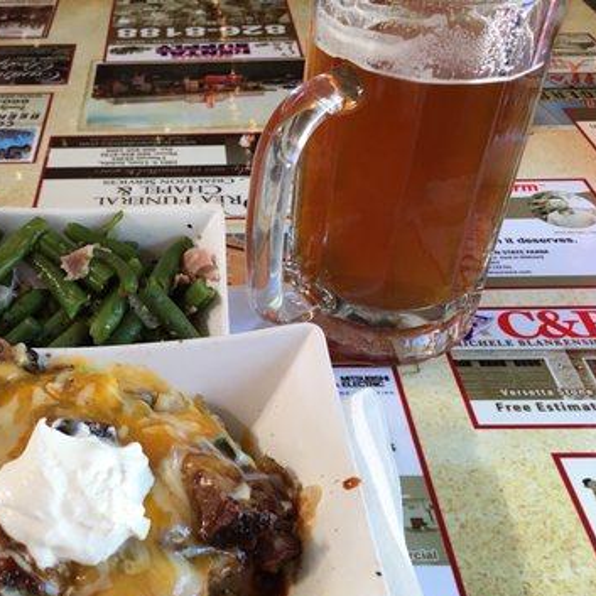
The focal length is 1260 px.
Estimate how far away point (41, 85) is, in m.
0.654
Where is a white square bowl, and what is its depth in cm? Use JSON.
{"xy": [12, 220], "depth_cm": 47.1}
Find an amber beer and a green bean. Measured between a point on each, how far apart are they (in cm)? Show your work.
Amber beer: pixel (407, 188), depth ~ 43.1 cm
Green bean: pixel (0, 259), depth ~ 45.6 cm
Offset across the image ~ 14.4 cm
Depth offset = 45.6 - 43.1 = 2.5 cm
Total distance = sqrt(offset across the image**2 + depth offset**2) = sqrt(14.4**2 + 2.5**2) = 14.6 cm
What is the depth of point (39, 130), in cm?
60.9
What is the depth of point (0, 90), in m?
0.651
